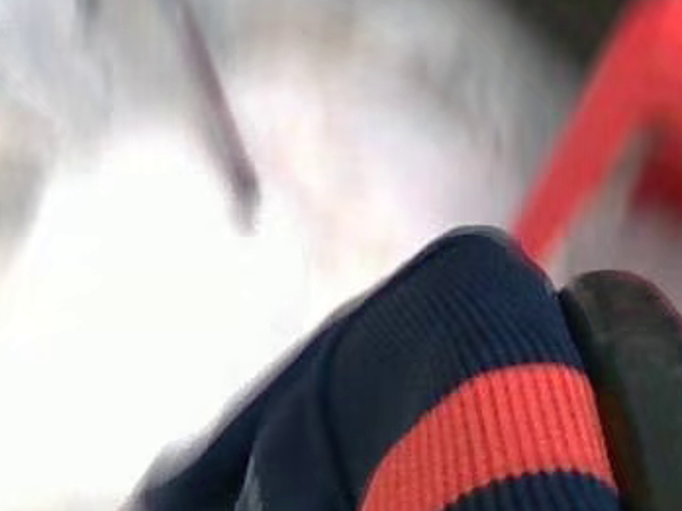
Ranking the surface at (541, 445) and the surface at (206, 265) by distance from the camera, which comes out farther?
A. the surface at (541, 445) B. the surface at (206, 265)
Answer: B
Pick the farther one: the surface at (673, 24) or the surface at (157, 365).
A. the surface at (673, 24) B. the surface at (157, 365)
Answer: B
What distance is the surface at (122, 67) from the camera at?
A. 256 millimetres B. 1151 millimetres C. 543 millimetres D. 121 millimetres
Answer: B
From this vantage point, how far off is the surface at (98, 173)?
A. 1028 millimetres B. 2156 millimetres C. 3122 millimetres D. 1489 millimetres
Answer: A
